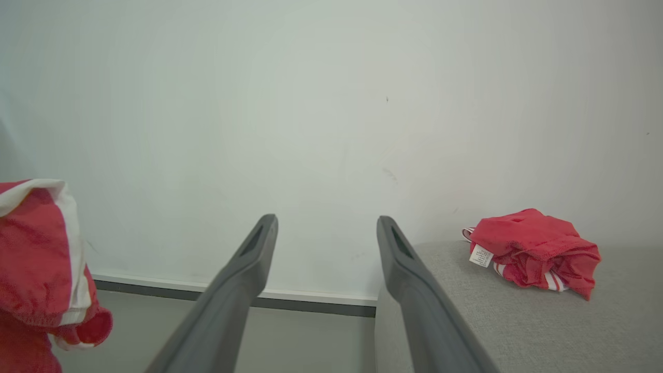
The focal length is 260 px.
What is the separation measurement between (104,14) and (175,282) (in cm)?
71.4

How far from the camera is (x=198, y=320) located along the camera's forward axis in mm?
62

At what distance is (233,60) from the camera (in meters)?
0.536

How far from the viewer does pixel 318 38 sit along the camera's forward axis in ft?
1.647

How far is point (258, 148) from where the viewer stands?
60.2cm

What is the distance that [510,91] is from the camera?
494 mm

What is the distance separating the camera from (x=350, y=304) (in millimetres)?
734

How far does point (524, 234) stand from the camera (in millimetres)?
321

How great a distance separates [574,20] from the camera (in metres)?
0.433

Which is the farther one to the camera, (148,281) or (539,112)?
(148,281)

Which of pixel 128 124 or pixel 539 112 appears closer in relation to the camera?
pixel 539 112

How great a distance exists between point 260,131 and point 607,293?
659 millimetres

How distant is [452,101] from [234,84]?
0.467 meters

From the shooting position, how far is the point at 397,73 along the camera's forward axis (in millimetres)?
509

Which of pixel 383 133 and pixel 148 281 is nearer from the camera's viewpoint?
pixel 383 133

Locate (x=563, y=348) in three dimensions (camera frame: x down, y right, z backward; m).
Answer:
(0.151, 0.248, -0.253)

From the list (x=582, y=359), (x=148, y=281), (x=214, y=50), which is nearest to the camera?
(x=582, y=359)

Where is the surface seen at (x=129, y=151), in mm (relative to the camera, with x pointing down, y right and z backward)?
(-143, -514, -642)

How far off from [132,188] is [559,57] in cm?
103.2

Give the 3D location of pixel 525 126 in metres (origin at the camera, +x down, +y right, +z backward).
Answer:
(-0.167, 0.409, -0.514)

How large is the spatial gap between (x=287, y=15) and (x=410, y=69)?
26.5 cm

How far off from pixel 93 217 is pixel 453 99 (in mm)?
1016

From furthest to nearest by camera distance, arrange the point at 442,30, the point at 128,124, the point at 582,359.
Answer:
the point at 128,124 → the point at 442,30 → the point at 582,359
